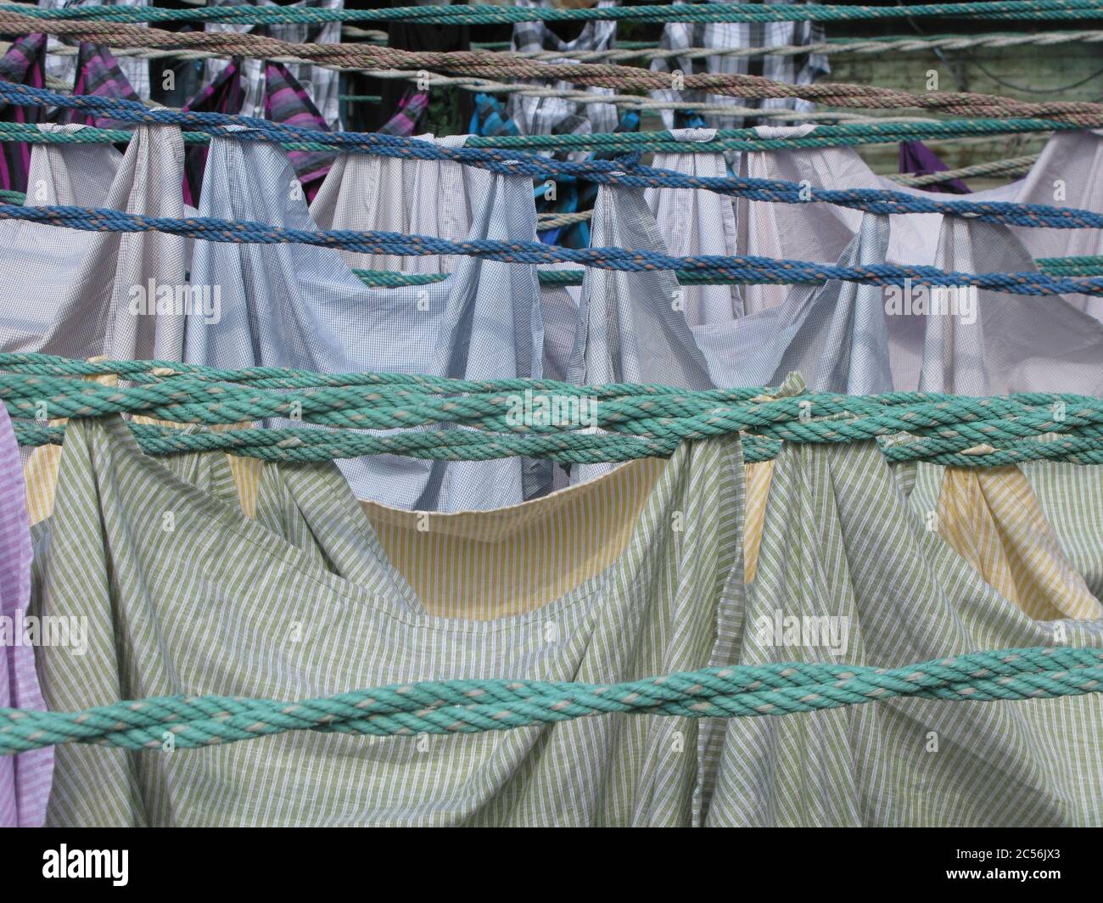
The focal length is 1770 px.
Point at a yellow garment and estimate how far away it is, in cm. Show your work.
Location: (515, 544)
Edges: (398, 571), (639, 513)
Apparent span = √((639 − 398)² + (571 − 513)²) = 248 px
Physical span ≈ 22.0 cm
Distance = focal length × physical span / apparent span = 1770 × 22.0 / 248 = 157.0 cm
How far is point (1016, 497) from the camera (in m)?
1.532
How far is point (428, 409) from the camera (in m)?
1.416
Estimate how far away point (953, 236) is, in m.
2.069
